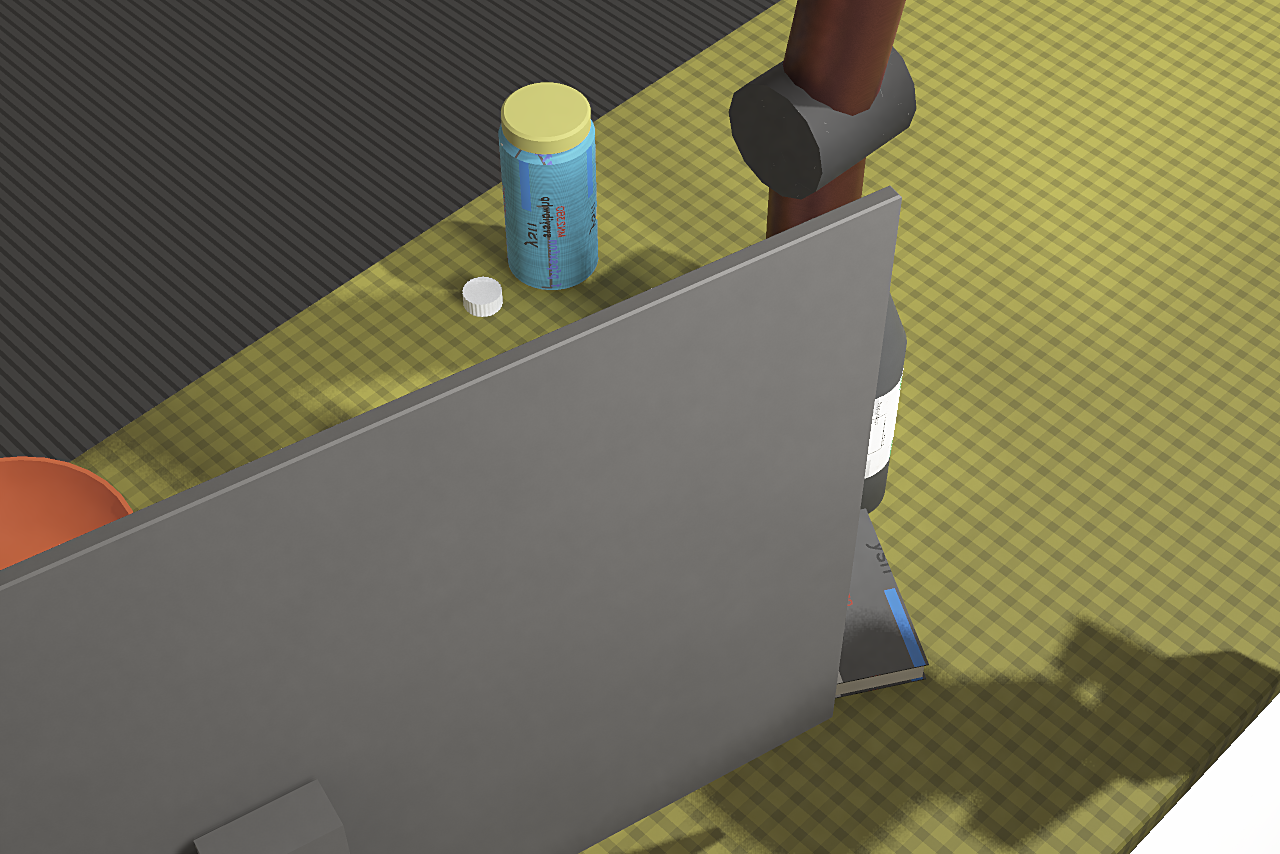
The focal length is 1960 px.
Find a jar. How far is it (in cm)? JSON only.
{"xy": [549, 185], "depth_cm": 130.2}
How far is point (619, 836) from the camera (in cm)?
110.5
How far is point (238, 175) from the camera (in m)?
2.84
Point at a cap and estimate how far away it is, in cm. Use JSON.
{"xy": [482, 296], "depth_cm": 136.4}
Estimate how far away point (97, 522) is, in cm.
122.8
